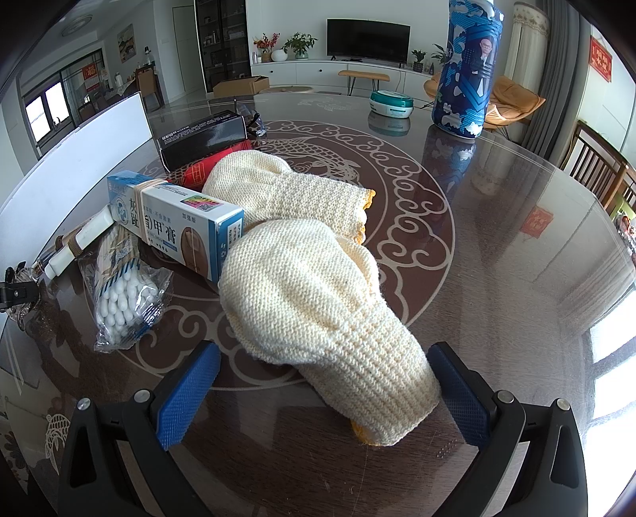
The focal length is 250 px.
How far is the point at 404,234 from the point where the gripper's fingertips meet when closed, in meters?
0.09

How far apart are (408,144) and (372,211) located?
150 mm

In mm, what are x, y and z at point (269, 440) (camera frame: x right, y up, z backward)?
(-23, -74, -88)

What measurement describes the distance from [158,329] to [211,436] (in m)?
0.07

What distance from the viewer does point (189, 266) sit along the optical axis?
12.8 cm

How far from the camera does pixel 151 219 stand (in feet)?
0.41

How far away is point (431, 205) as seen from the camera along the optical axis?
7.11 inches

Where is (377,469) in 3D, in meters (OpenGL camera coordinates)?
(0.024, -0.086, -0.079)

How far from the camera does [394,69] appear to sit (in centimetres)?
173.5

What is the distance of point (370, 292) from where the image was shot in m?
0.09

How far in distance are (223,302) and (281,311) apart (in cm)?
2.4

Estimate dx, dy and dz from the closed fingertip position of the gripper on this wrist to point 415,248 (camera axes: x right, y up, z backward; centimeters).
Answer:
(6.1, 5.2, -2.3)

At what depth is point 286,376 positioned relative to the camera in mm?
107

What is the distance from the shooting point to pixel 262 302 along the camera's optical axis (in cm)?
8.0

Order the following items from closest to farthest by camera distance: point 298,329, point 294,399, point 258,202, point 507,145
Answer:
point 298,329 < point 294,399 < point 258,202 < point 507,145

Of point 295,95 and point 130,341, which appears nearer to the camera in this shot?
point 130,341

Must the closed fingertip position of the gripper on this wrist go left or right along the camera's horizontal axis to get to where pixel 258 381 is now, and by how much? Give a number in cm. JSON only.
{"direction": "left", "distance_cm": 3.1}

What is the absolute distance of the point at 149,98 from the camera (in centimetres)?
258.2

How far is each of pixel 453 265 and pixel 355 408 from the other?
4.45 inches

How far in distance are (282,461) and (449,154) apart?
0.33m

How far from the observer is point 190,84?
293.4cm

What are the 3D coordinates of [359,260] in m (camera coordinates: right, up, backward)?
(0.015, 0.005, -0.097)

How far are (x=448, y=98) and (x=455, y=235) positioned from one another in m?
0.25

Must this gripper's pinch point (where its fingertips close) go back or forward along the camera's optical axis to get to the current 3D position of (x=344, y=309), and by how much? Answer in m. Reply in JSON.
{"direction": "back", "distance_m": 0.046}

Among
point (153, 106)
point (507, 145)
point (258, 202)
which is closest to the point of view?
point (258, 202)

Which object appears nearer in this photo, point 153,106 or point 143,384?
point 143,384
